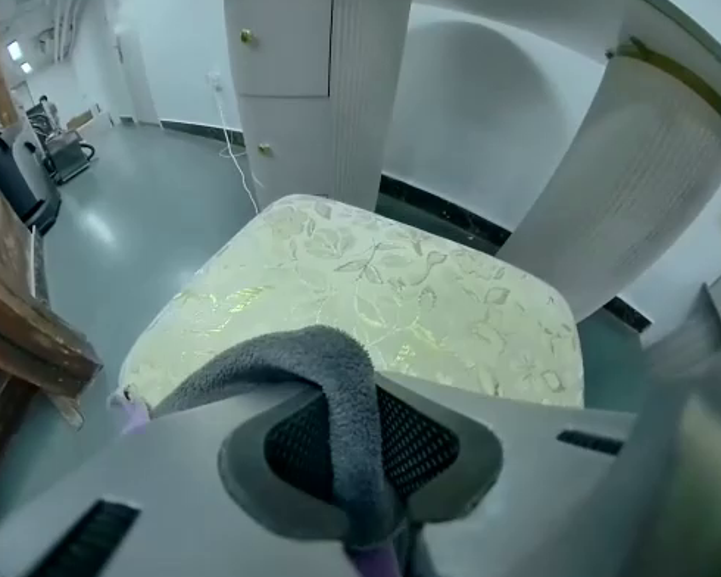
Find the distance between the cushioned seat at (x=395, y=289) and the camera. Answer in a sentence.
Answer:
The cushioned seat at (x=395, y=289) appears at a camera distance of 15.8 centimeters.
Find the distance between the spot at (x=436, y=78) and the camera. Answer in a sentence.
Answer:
The spot at (x=436, y=78) appears at a camera distance of 51.5 centimeters.
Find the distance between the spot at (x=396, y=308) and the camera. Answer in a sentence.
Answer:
The spot at (x=396, y=308) appears at a camera distance of 14.9 centimeters.
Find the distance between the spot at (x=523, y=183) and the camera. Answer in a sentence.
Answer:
The spot at (x=523, y=183) appears at a camera distance of 63.2 centimeters.
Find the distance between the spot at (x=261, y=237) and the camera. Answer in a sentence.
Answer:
The spot at (x=261, y=237) appears at a camera distance of 17.1 centimeters.
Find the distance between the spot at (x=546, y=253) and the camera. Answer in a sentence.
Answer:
The spot at (x=546, y=253) appears at a camera distance of 38.0 centimeters.
